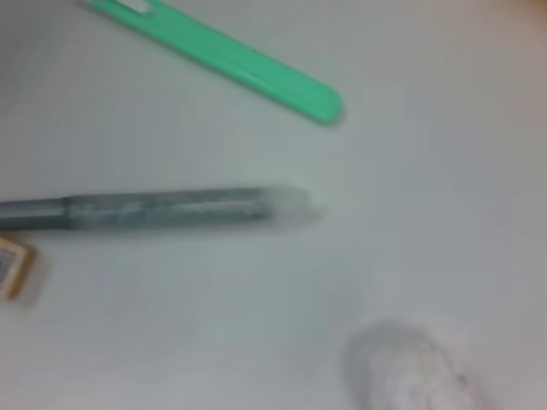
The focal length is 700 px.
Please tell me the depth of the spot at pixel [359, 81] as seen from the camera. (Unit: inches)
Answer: 12.2 inches
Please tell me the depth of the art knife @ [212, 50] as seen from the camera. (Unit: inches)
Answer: 11.9 inches
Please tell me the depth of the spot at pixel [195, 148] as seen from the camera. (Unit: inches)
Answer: 11.9 inches
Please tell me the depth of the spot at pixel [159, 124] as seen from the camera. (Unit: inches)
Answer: 12.0 inches
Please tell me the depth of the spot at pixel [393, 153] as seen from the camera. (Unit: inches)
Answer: 12.0 inches
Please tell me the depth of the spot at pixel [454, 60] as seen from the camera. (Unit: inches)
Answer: 12.4 inches
